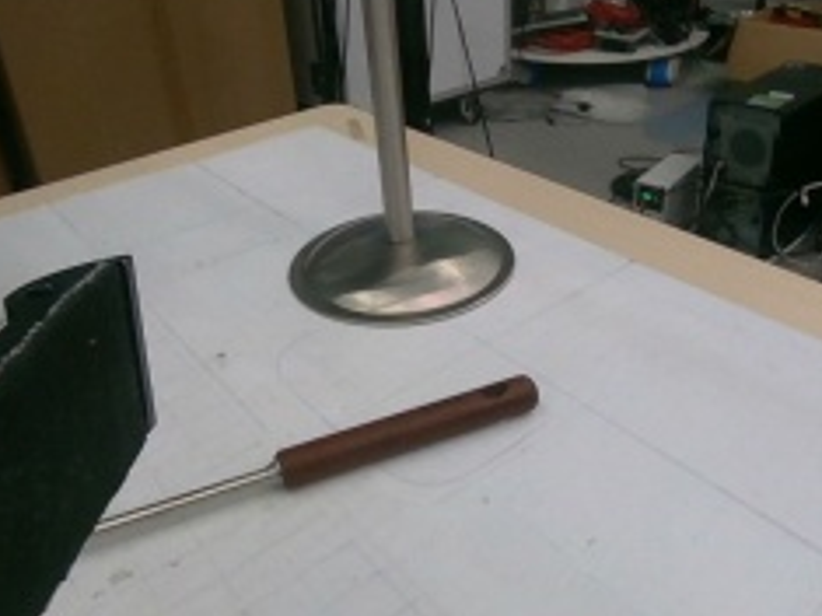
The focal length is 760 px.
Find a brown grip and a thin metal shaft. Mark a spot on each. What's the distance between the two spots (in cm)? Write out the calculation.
Brown grip: pixel (313, 460), depth ≈ 32.6 cm
Thin metal shaft: pixel (267, 474), depth ≈ 33.4 cm
Difference in the image plane ≈ 2.3 cm
Depth difference = 33.4 - 32.6 = 0.8 cm
Straight-line distance = √(difference in the image plane² + depth difference²) = √(2.3² + 0.8²) = 2.4 cm
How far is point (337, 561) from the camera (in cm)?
29.5
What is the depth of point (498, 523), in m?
0.31
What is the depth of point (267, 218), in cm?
57.9
